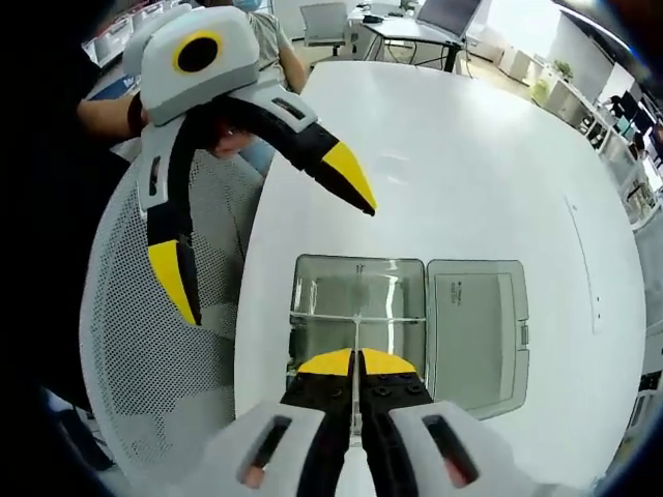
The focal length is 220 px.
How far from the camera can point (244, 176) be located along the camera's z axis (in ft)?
0.871

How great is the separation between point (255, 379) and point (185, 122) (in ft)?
0.797

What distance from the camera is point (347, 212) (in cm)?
26.3

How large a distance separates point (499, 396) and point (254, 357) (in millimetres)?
265

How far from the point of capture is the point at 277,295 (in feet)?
0.746

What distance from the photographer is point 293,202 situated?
0.271 metres

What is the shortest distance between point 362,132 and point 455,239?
22.5cm

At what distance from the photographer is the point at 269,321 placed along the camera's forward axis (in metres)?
0.217

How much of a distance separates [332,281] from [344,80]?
47.7 cm

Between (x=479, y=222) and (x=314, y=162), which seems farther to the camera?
(x=479, y=222)

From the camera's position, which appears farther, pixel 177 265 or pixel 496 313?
pixel 496 313

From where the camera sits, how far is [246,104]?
0.343 ft

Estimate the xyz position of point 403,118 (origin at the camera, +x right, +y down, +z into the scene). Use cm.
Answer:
(10.1, -24.5, 33.7)

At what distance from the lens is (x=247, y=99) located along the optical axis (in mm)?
103

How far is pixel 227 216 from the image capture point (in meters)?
0.249

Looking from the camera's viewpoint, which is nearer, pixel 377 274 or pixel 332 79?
pixel 377 274

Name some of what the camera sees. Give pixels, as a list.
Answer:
- clear divider (356,326)
- clear fixture box (311,300)
- white mesh chair (145,342)

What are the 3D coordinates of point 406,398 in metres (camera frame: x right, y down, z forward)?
(0.021, 0.052, 0.062)
